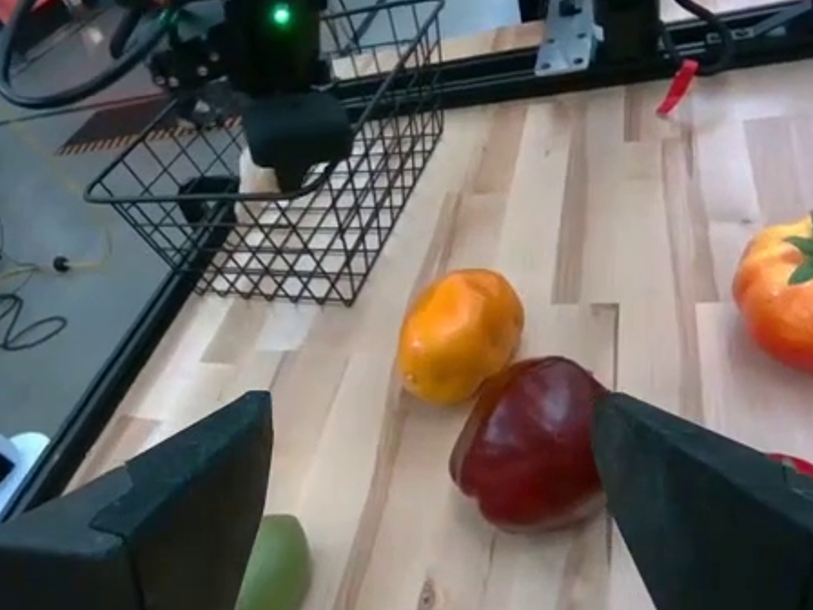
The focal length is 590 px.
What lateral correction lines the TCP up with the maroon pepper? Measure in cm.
right by 5.5
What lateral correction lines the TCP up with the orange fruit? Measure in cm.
right by 3.4
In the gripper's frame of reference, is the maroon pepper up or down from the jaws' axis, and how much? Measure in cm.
down by 8.5
